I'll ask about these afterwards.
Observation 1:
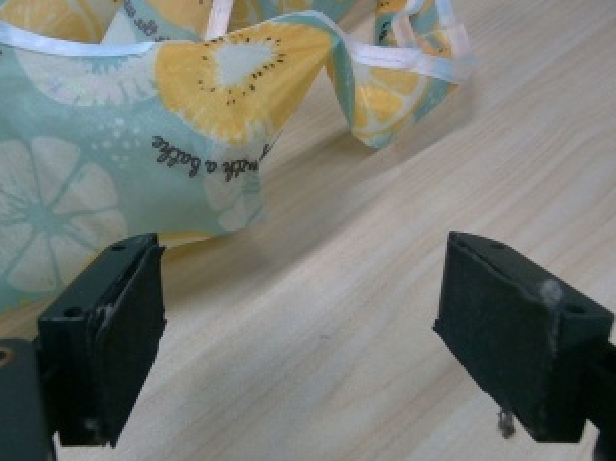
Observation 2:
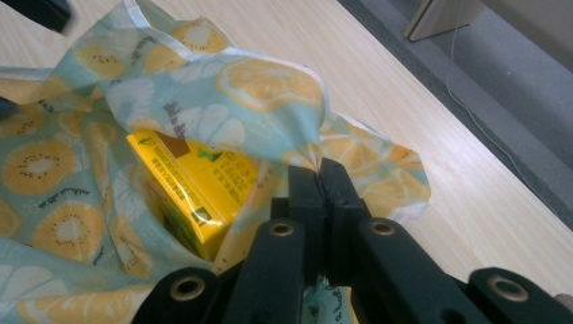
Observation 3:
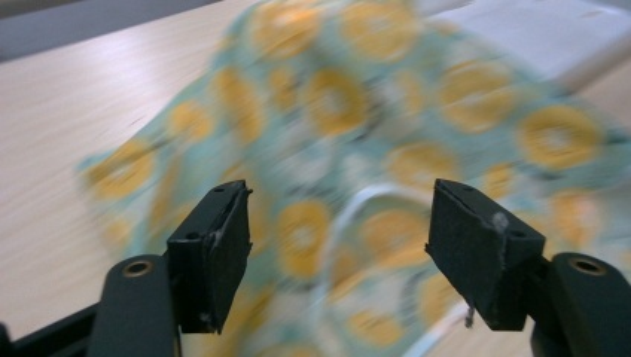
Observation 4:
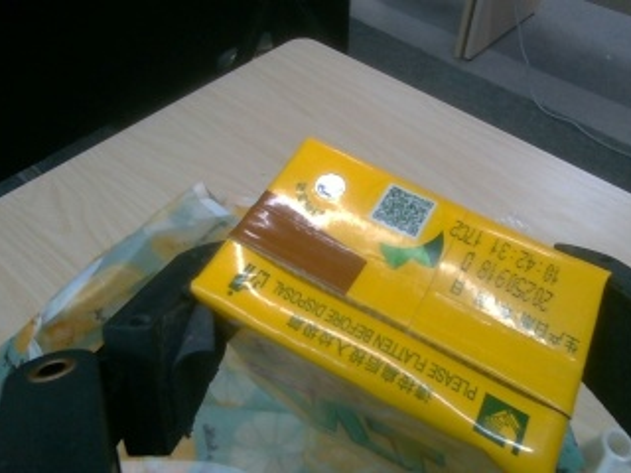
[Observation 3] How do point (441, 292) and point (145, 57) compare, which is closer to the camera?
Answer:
point (441, 292)
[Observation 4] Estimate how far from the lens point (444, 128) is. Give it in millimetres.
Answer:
428
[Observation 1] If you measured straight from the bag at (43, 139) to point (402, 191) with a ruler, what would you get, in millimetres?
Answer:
119
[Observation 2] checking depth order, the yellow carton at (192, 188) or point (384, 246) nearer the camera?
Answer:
point (384, 246)
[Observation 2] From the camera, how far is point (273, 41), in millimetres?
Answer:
355
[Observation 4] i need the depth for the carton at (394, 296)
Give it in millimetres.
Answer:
70
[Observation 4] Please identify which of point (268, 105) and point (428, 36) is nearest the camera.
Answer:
point (268, 105)
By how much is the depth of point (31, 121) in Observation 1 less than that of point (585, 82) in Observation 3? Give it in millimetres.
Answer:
251
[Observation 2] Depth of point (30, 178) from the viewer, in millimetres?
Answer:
209
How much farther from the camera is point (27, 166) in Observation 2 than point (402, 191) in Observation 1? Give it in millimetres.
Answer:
46
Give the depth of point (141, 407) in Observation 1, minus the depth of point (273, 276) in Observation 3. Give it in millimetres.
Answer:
-78
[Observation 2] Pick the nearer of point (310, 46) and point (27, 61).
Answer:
point (27, 61)
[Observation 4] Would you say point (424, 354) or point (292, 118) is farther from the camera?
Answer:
point (292, 118)
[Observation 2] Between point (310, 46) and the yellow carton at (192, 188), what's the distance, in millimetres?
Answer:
292
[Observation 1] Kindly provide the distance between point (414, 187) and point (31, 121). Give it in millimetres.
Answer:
127
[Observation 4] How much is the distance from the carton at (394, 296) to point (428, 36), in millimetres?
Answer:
1850
